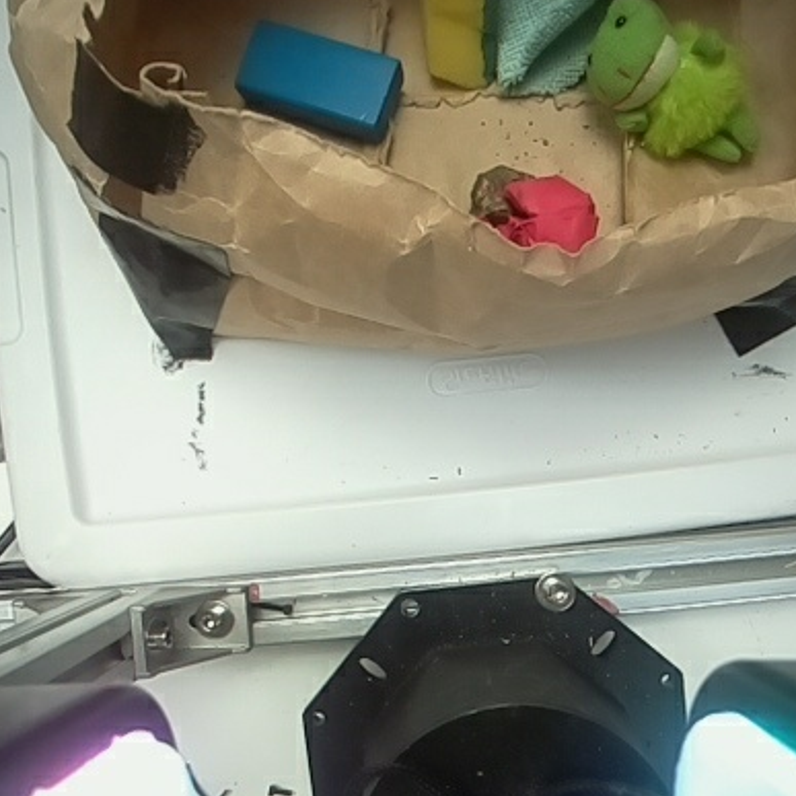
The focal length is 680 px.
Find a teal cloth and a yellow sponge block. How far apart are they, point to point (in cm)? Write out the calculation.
Teal cloth: pixel (541, 27), depth ≈ 25.4 cm
Yellow sponge block: pixel (455, 58), depth ≈ 26.5 cm
Offset across the image ≈ 3.3 cm
Depth offset = 26.5 - 25.4 = 1.1 cm
Distance = √(offset across the image² + depth offset²) = √(3.3² + 1.1²) = 3.5 cm
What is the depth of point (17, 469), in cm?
28.8
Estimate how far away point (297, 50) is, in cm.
26.2
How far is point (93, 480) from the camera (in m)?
0.288
